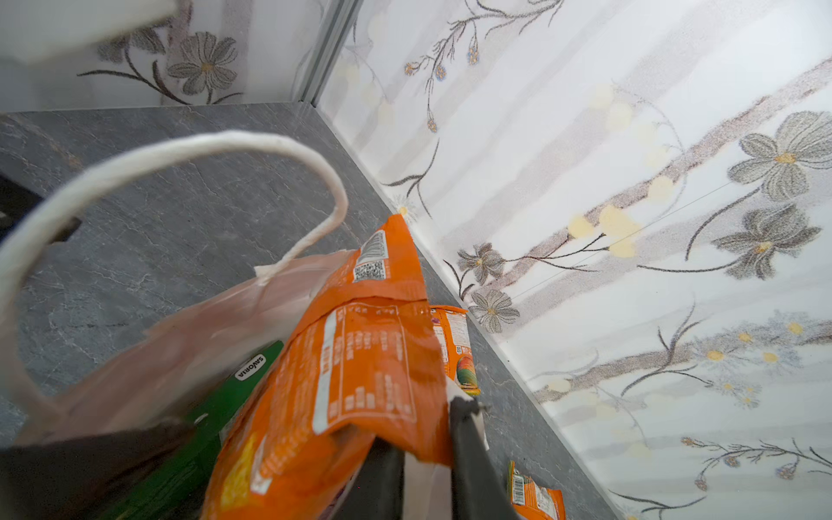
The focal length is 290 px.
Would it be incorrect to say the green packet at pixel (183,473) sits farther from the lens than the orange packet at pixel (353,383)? No
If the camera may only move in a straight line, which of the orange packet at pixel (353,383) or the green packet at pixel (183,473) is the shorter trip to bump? The orange packet
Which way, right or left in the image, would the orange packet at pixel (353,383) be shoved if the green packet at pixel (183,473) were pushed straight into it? Right
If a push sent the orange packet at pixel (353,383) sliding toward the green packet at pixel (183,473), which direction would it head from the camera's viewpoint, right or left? Left
